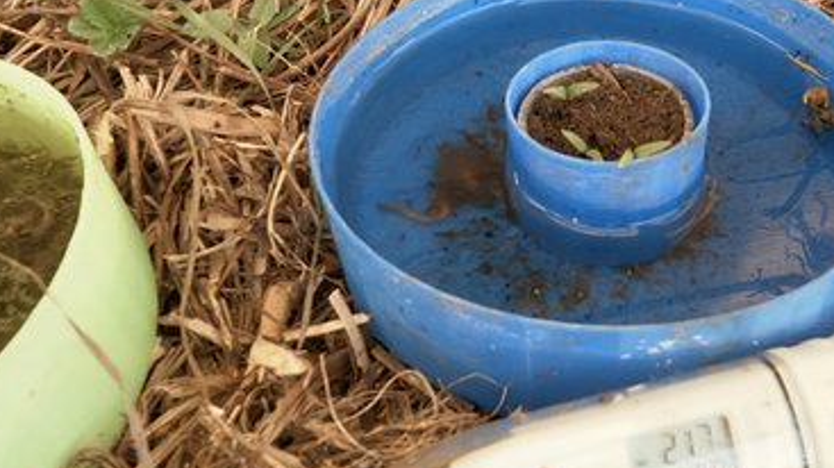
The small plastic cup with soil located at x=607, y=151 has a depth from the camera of 0.262 m.
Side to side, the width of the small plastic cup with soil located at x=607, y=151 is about 0.042 m.
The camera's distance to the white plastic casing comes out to 0.216 m.
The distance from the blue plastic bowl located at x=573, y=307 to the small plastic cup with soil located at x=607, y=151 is 0.033 m.
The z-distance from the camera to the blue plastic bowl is 0.256 m.
